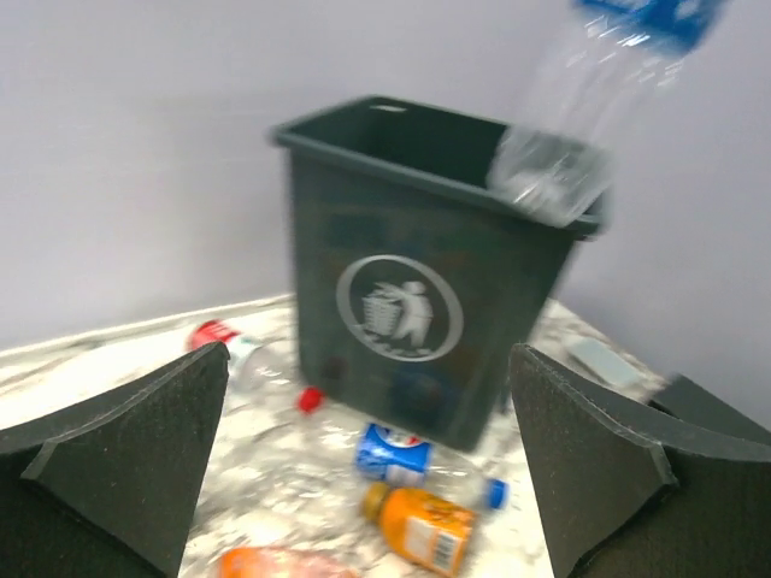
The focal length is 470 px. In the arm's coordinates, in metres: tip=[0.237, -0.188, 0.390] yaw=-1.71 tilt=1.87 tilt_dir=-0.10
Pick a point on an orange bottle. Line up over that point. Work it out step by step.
Orange bottle: at (424, 526)
Where the gripper would land: below the image
Gap right in the image ≈ 0.083 m
Gap up in the image ≈ 0.139 m
Image right, in the arm's axes = (cos(yaw), sin(yaw)) = (cos(-1.71), sin(-1.71)) = (-0.139, -0.990)
Image up, in the arm's axes = (-sin(yaw), cos(yaw)) = (0.990, -0.139)
Move = gap right * image right + gap up * image up = 0.083 * (-0.139, -0.990) + 0.139 * (0.990, -0.139) = (0.126, -0.101) m
Target = tip + move = (0.237, -0.188) + (0.126, -0.101) = (0.363, -0.289) m
Distance to move = sqrt(0.126^2 + (-0.101)^2) = 0.161 m
Lined up to begin with (within 0.02 m)? 0.161 >= 0.02, so no
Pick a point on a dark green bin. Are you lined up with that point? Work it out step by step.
Dark green bin: at (424, 276)
Where the gripper would land: below the image
Gap right in the image ≈ 0.058 m
Gap up in the image ≈ 0.277 m
Image right, in the arm's axes = (cos(yaw), sin(yaw)) = (cos(-1.71), sin(-1.71)) = (-0.139, -0.990)
Image up, in the arm's axes = (-sin(yaw), cos(yaw)) = (0.990, -0.139)
Move = gap right * image right + gap up * image up = 0.058 * (-0.139, -0.990) + 0.277 * (0.990, -0.139) = (0.266, -0.096) m
Target = tip + move = (0.237, -0.188) + (0.266, -0.096) = (0.503, -0.284) m
Distance to move = sqrt(0.266^2 + (-0.096)^2) = 0.283 m
Lined up (within 0.02 m)? 0.283 >= 0.02, so no
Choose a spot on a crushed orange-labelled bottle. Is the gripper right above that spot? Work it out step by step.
Crushed orange-labelled bottle: at (277, 556)
Where the gripper would land: below the image
Gap right in the image ≈ -0.048 m
Gap up in the image ≈ 0.106 m
Image right, in the arm's axes = (cos(yaw), sin(yaw)) = (cos(-1.71), sin(-1.71)) = (-0.139, -0.990)
Image up, in the arm's axes = (-sin(yaw), cos(yaw)) = (0.990, -0.139)
Move = gap right * image right + gap up * image up = -0.048 * (-0.139, -0.990) + 0.106 * (0.990, -0.139) = (0.112, 0.033) m
Target = tip + move = (0.237, -0.188) + (0.112, 0.033) = (0.349, -0.155) m
Distance to move = sqrt(0.112^2 + 0.033^2) = 0.117 m
Lined up (within 0.02 m)? 0.117 >= 0.02, so no
